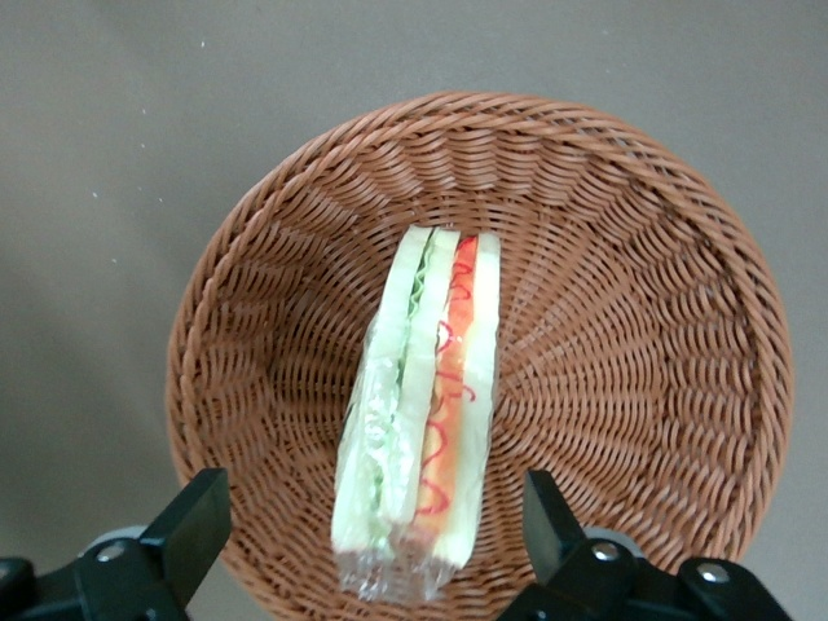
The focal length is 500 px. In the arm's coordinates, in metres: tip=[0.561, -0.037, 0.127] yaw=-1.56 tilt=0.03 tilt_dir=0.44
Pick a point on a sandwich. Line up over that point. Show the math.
Sandwich: pixel (421, 415)
Going straight down, the gripper lands at: (382, 462)
Gap right in the image: about 0.013 m
Gap up in the image: about 0.012 m
Image right, in the arm's axes = (cos(yaw), sin(yaw)) = (cos(-1.56), sin(-1.56)) = (0.011, -1.000)
Image up, in the arm's axes = (-sin(yaw), cos(yaw)) = (1.000, 0.011)
Move = gap right * image right + gap up * image up = 0.013 * (0.011, -1.000) + 0.012 * (1.000, 0.011) = (0.012, -0.013) m
Target = tip + move = (0.561, -0.037) + (0.012, -0.013) = (0.573, -0.050) m
Length of the move = sqrt(0.012^2 + (-0.013)^2) = 0.018 m
Lined up before the move (within 0.02 m)? 0.018 < 0.02, so yes
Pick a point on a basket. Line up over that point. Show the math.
Basket: pixel (647, 258)
Going straight down, the gripper lands at: (382, 462)
Gap right in the image: about 0.129 m
Gap up in the image: about 0.067 m
Image right, in the arm's axes = (cos(yaw), sin(yaw)) = (cos(-1.56), sin(-1.56)) = (0.011, -1.000)
Image up, in the arm's axes = (-sin(yaw), cos(yaw)) = (1.000, 0.011)
Move = gap right * image right + gap up * image up = 0.129 * (0.011, -1.000) + 0.067 * (1.000, 0.011) = (0.068, -0.128) m
Target = tip + move = (0.561, -0.037) + (0.068, -0.128) = (0.629, -0.165) m
Length of the move = sqrt(0.068^2 + (-0.128)^2) = 0.145 m
Lined up before the move (within 0.02 m)? 0.145 >= 0.02, so no
